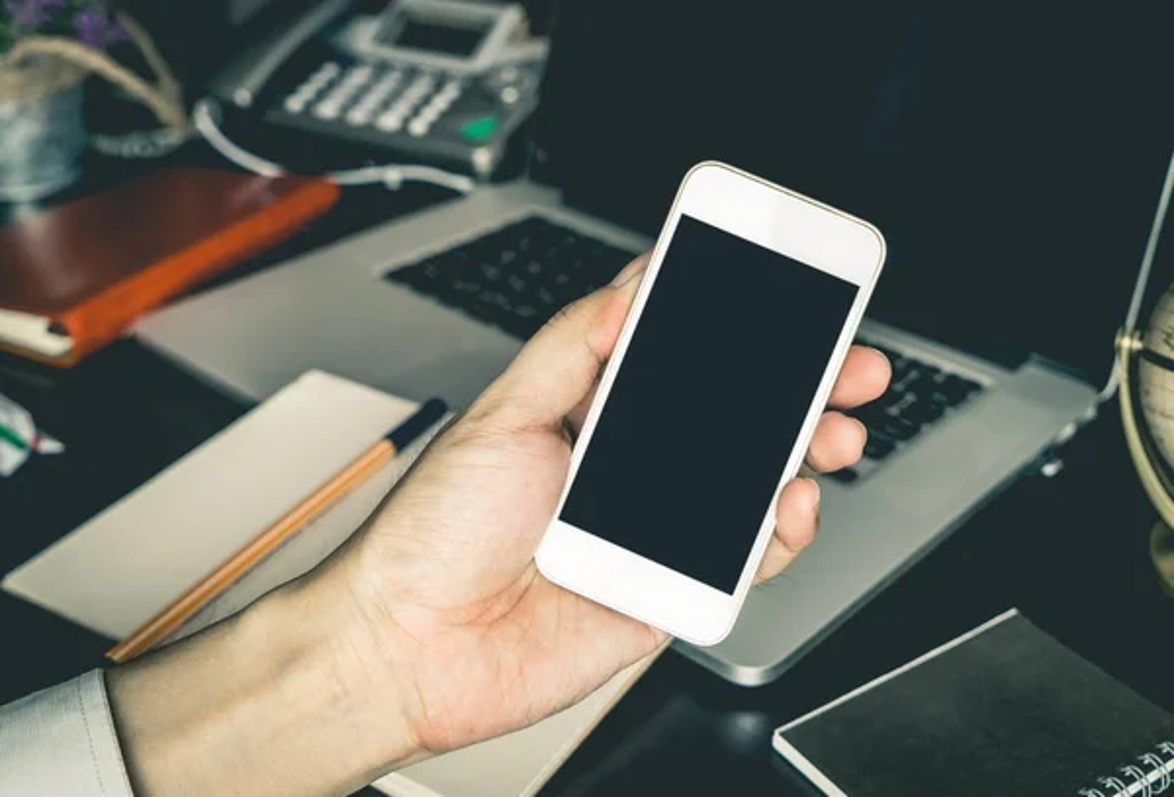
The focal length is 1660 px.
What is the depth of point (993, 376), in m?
0.58
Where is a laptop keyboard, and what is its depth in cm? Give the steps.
Pixel: (584, 265)
Endpoints: (384, 277), (959, 406)
Size in the image = sqrt((959 - 384)**2 + (406 - 277)**2) = 589 px
Real size ~ 22.4 cm
Depth = focal length * real size / size in the image = 1660 * 22.4 / 589 = 63.1 cm
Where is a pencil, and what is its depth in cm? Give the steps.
Pixel: (278, 533)
Endpoints: (110, 658), (443, 404)
Size in the image = sqrt((443 - 110)**2 + (658 - 404)**2) = 419 px
Real size ~ 12.5 cm
Depth = focal length * real size / size in the image = 1660 * 12.5 / 419 = 49.5 cm
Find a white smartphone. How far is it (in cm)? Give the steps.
Pixel: (709, 402)
Endpoints: (627, 613), (795, 194)
Size in the image = sqrt((795 - 627)**2 + (613 - 194)**2) = 451 px
Real size ~ 12.6 cm
Depth = focal length * real size / size in the image = 1660 * 12.6 / 451 = 46.4 cm
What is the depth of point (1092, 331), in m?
0.56
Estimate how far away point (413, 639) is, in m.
0.46
